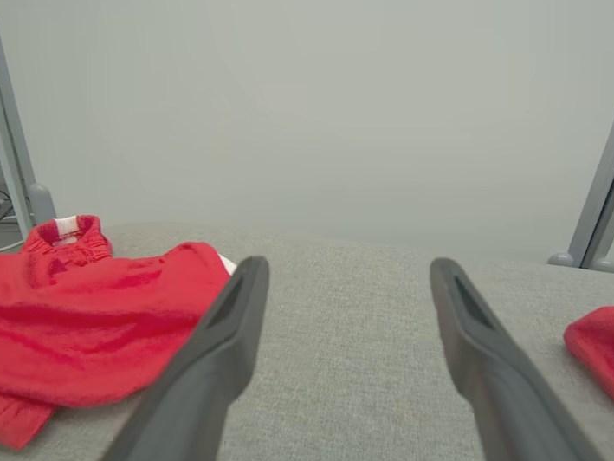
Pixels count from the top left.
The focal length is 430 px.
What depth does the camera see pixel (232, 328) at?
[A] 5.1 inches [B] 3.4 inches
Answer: B
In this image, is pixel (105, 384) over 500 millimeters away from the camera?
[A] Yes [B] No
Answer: B
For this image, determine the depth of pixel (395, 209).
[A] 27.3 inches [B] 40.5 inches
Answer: A
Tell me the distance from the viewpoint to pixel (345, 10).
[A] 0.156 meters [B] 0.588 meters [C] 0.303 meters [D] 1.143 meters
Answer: B
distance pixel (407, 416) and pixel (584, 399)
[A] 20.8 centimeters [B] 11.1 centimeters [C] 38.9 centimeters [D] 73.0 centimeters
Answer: B
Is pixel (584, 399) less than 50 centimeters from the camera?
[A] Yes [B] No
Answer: A
